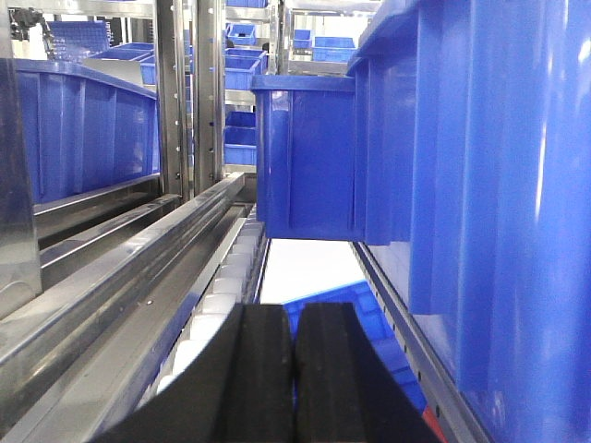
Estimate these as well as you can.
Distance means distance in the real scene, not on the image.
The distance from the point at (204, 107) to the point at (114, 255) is 52 centimetres.
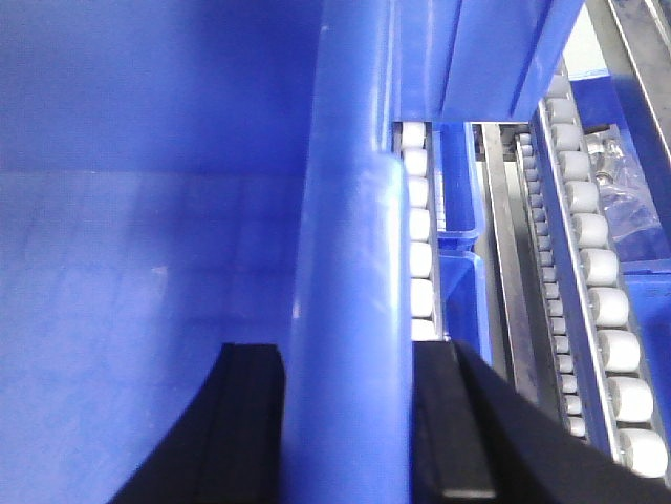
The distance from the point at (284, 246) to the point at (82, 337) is 12 centimetres.
